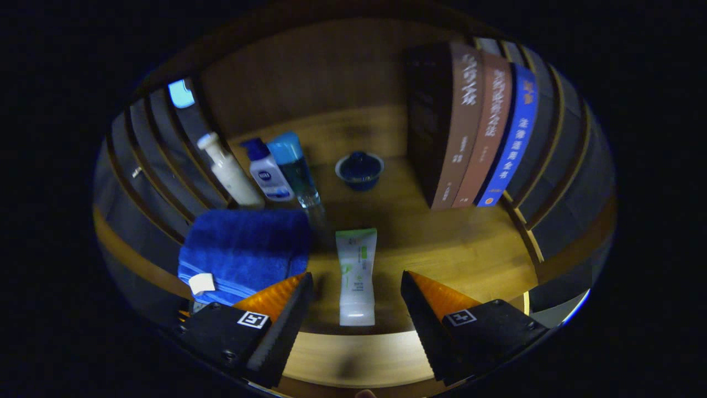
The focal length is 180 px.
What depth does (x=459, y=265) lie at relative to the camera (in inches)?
7.54

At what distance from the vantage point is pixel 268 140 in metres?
0.303

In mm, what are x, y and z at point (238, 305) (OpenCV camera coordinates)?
(-73, 69, 75)

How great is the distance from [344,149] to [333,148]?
0.072 ft

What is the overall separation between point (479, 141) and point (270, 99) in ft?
1.042

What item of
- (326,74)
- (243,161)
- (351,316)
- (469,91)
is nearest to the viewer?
(469,91)

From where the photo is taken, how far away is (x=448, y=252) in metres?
0.206

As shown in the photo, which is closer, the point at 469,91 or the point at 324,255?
the point at 469,91

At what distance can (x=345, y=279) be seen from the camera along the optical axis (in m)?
0.192

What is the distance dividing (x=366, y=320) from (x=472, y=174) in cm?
23.5

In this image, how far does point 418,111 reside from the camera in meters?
0.221

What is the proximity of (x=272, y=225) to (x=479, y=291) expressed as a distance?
0.884ft

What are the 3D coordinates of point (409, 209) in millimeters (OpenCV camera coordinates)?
(76, 5, 262)

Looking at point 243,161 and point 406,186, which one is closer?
point 406,186

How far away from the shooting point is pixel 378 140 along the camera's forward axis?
0.323 metres

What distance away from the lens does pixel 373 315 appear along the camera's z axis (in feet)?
0.529

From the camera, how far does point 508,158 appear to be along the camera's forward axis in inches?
6.31
